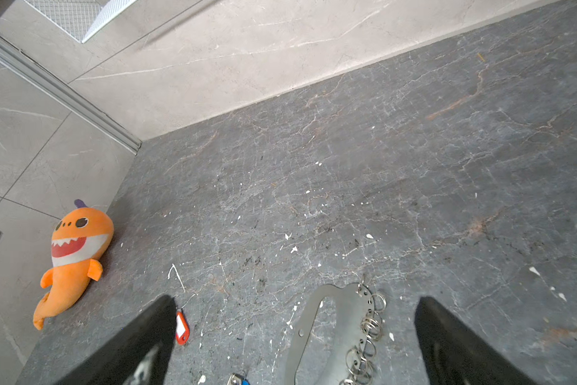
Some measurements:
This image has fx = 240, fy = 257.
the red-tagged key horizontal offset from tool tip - 0.164 meters left
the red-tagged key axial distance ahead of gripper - 0.162 meters
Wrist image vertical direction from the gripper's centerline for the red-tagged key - Down
